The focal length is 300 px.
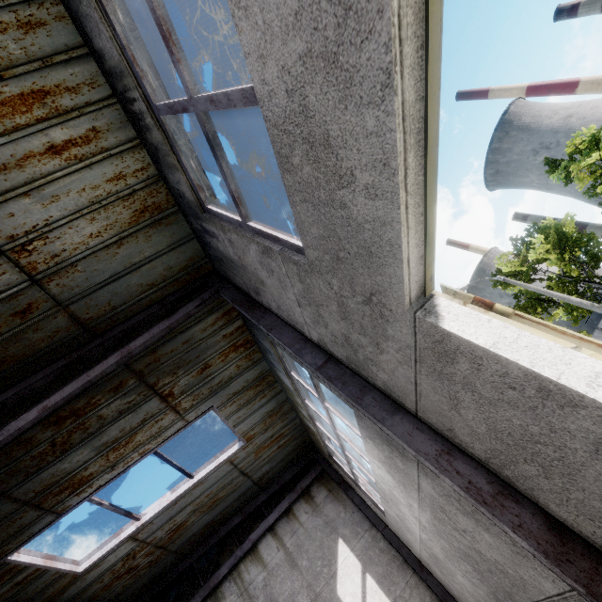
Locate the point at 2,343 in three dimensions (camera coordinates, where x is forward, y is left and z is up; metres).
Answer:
(4.11, 4.07, -0.58)

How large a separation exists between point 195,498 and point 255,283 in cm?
715

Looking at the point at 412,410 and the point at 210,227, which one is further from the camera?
the point at 210,227

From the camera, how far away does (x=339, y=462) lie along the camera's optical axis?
28.6 feet

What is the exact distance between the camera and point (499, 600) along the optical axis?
13.5 ft

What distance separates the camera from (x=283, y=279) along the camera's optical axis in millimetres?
3016

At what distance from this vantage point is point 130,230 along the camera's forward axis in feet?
14.3

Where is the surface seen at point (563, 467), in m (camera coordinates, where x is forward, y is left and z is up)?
(1.57, -1.37, -0.87)

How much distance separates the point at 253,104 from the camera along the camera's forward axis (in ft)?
5.96

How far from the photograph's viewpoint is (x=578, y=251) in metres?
19.6

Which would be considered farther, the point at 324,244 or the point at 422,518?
the point at 422,518

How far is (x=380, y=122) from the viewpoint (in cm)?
118

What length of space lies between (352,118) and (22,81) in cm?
400

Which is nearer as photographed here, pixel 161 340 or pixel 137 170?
pixel 137 170

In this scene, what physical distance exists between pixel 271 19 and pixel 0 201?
13.2 feet

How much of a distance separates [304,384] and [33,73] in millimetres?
5554

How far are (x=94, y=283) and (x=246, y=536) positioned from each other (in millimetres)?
8716

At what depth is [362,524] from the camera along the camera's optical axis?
28.1 feet

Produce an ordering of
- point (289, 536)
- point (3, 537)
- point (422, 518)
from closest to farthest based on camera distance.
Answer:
point (422, 518) < point (3, 537) < point (289, 536)

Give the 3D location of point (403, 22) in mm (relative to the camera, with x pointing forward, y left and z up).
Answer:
(979, -335, 907)

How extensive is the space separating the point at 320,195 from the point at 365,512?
383 inches

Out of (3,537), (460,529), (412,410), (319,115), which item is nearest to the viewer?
(319,115)

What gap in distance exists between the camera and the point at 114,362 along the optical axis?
13.6 feet
